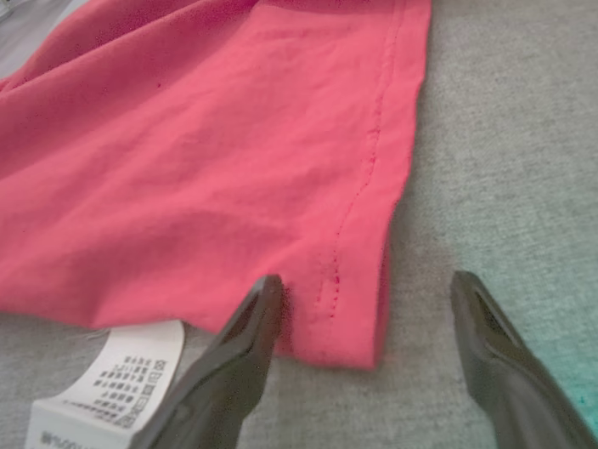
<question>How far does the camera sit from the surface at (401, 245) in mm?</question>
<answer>106 mm</answer>
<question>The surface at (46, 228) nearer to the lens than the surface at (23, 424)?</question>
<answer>nope</answer>
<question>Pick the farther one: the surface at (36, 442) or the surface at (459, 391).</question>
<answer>the surface at (36, 442)</answer>
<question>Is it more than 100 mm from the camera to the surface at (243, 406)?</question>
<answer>nope</answer>
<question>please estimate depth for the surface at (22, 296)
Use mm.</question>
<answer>137 mm</answer>
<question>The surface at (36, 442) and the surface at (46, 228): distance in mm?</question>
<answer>76 mm</answer>
